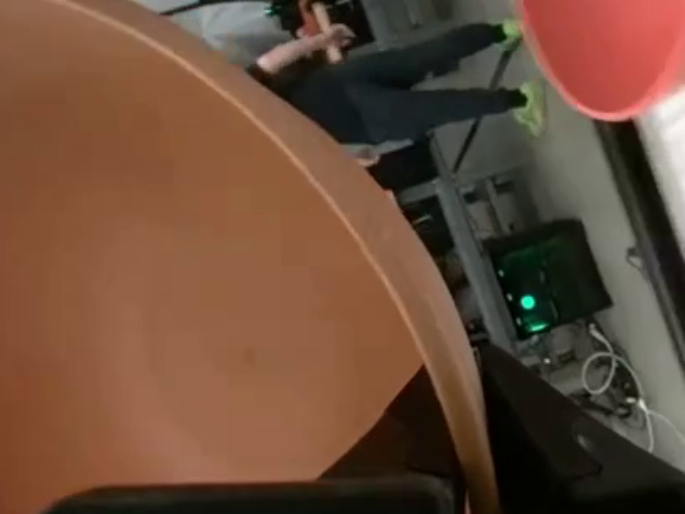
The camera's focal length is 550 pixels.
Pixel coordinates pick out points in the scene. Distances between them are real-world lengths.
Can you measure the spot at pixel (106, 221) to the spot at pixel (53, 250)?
0.7 inches.
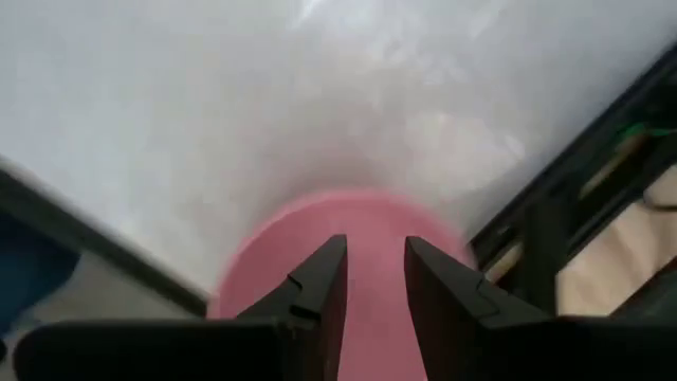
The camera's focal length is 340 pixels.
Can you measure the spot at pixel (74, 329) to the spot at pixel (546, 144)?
12.8 inches.
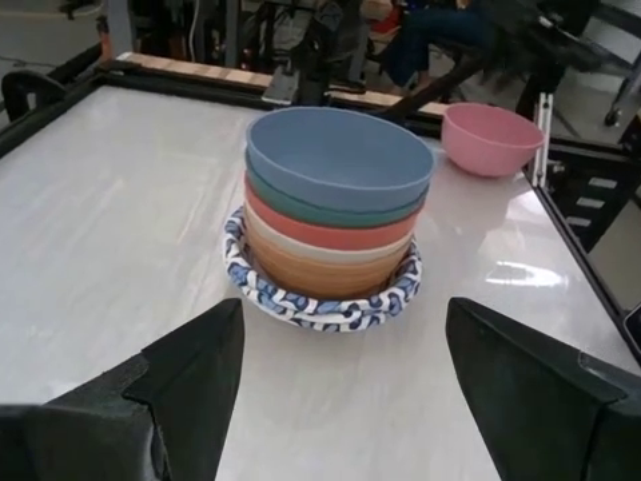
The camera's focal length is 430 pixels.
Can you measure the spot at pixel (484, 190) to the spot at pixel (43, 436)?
27.1 inches.
